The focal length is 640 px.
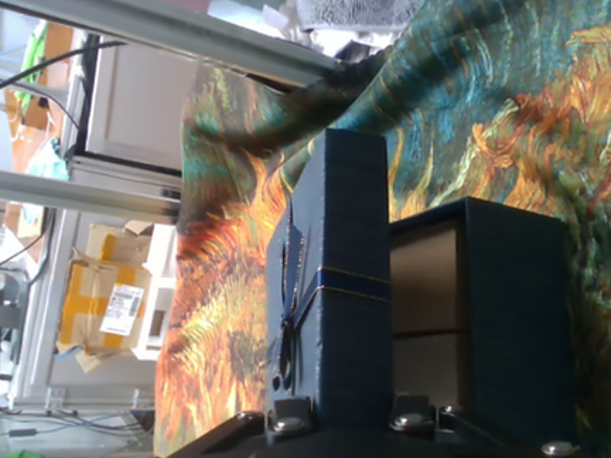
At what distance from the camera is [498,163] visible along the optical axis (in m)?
0.393

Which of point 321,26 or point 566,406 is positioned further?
point 321,26

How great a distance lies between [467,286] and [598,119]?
0.123m

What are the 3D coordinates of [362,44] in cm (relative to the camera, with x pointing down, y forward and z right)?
(-15.5, 53.5, 4.8)

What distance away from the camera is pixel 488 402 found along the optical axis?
0.291 metres

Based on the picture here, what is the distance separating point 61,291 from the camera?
1889 mm

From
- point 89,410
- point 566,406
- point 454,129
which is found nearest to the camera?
point 566,406

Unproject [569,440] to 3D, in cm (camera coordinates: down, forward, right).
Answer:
(10.7, 31.3, 13.3)

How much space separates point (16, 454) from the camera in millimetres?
2804

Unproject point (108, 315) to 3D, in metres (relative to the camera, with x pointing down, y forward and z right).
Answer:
(0.226, 1.717, -0.509)

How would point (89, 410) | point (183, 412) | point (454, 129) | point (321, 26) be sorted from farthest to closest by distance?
point (89, 410) > point (183, 412) > point (321, 26) > point (454, 129)

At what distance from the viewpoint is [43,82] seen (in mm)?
1937

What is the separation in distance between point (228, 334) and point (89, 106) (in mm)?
1317

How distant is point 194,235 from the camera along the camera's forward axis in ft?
2.463

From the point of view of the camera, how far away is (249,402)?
0.646 m

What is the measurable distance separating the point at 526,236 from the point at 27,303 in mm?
1897

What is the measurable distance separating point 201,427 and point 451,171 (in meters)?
0.458

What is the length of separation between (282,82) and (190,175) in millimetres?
240

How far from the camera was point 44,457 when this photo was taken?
286.6 centimetres

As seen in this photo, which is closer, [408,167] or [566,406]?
[566,406]

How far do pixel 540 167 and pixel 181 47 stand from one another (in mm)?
264

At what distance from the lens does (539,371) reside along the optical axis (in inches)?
12.27

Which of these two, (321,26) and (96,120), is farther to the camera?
(96,120)
